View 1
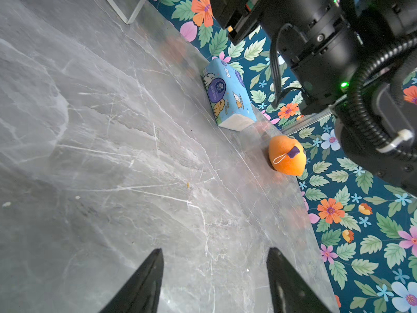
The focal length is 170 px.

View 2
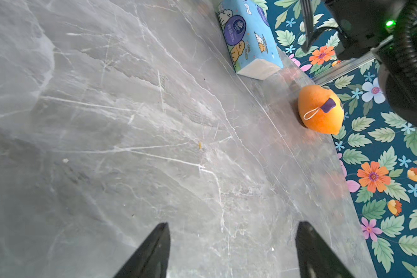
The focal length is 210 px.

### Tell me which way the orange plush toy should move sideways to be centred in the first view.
left

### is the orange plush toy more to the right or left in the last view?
right

